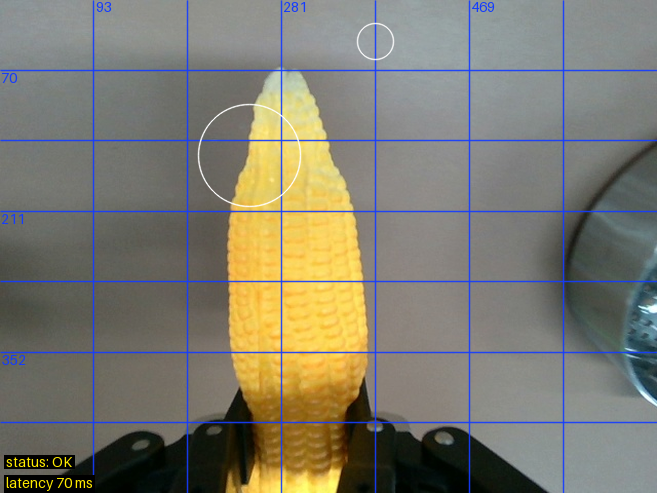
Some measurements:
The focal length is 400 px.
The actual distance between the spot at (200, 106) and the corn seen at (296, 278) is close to 22.6 cm.
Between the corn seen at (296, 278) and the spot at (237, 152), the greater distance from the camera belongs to the spot at (237, 152).
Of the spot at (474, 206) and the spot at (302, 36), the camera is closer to the spot at (302, 36).
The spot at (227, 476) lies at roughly 9.0 cm from the camera.
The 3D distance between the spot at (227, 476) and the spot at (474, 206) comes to 28.4 cm.
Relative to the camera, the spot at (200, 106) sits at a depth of 29.4 cm.
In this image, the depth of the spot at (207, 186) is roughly 32.0 cm.
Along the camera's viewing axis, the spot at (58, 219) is 33.4 cm out.
